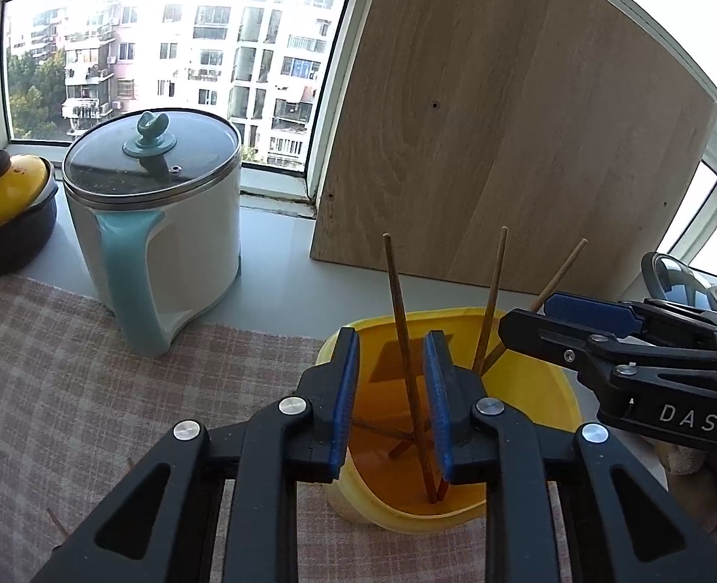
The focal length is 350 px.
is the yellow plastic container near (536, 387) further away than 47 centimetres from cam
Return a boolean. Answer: false
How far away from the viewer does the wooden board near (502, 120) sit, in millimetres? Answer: ~313 millimetres
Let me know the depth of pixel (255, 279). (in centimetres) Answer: ~37.3 centimetres
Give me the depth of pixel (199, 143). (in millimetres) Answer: ~255 millimetres
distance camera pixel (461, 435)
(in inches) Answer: ~2.9 inches
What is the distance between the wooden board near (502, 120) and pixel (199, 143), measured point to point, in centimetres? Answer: ~29.9 centimetres
